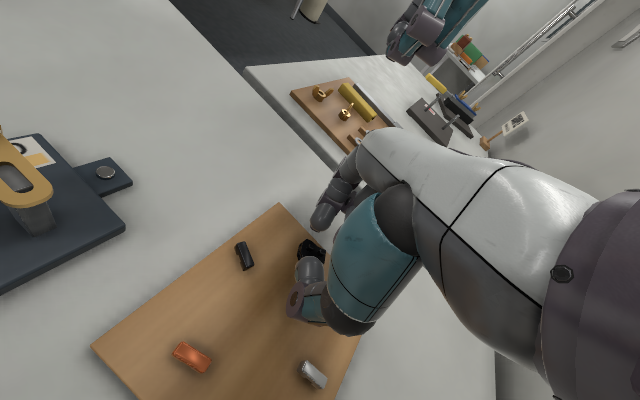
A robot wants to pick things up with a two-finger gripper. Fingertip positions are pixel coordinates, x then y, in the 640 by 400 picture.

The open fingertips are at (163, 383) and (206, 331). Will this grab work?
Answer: Yes

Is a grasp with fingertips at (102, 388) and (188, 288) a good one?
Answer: No

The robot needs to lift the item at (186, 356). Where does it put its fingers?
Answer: [[168, 390], [208, 331]]

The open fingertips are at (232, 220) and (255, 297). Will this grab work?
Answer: Yes

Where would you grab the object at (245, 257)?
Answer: [[222, 264], [260, 251]]

